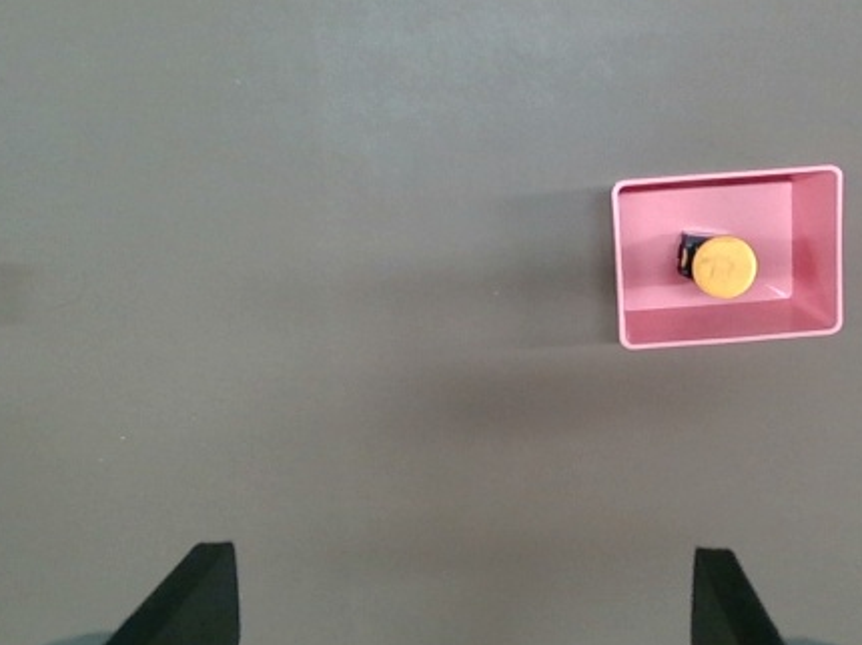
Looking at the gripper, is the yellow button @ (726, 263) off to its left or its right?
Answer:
right
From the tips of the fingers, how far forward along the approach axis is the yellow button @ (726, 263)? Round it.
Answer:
about 32 centimeters
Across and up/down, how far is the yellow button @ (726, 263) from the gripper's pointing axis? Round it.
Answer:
14 centimeters right and 4 centimeters up
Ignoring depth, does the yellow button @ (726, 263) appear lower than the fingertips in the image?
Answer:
no
